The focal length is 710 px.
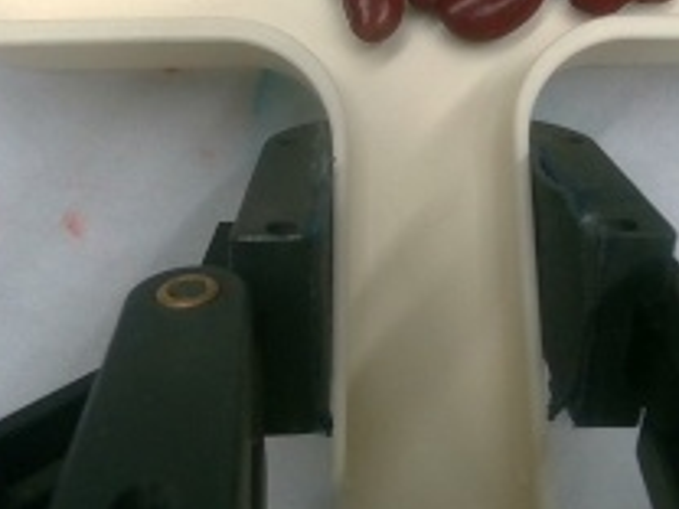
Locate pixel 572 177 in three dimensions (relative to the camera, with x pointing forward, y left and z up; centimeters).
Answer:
(7.7, -2.6, 0.9)

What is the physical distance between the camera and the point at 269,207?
0.073 m

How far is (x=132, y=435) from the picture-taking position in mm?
49

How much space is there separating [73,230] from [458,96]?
63mm

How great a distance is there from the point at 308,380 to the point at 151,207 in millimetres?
53

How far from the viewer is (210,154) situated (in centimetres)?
11.3

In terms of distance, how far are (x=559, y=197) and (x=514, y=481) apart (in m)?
0.045

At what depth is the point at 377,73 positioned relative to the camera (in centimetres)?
10.2

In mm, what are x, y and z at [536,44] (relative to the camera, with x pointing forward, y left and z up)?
(101, -29, 31)

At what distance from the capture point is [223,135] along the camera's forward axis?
0.113 metres

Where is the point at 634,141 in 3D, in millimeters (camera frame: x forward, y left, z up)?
(105, -45, 17)

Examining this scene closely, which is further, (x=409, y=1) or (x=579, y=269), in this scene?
(x=409, y=1)

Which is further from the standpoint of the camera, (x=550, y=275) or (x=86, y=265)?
(x=86, y=265)

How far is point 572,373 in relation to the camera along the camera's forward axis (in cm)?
7.4

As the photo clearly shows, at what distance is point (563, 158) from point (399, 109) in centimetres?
2.8

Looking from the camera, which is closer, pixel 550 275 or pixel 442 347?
pixel 550 275

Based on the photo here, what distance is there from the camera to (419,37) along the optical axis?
102mm

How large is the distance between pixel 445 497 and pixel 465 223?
0.038m

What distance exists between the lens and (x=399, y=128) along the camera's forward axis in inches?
3.98

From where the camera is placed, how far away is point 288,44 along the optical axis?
0.086 metres
